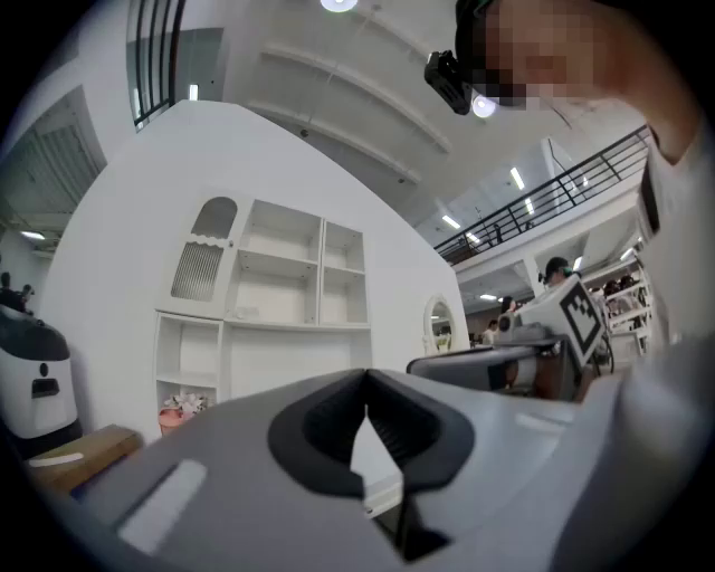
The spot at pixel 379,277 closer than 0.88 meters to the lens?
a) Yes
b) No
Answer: b
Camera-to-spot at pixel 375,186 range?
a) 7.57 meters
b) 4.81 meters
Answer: b
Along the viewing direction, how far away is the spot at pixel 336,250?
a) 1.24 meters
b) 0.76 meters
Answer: a
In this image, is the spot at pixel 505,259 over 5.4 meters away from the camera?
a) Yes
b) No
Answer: b
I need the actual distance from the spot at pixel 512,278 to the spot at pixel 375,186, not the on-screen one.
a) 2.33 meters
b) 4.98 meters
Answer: b
